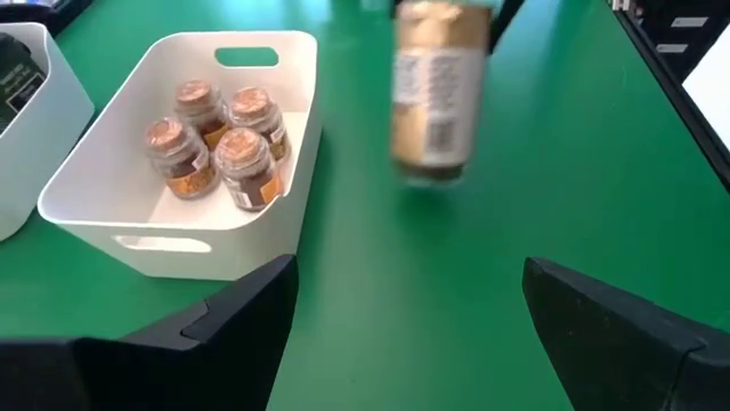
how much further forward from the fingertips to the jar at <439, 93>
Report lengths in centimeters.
Close to 13.4 centimeters.

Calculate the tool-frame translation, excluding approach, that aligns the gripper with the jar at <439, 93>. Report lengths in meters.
Shift 0.032 meters to the right and 0.046 meters up.

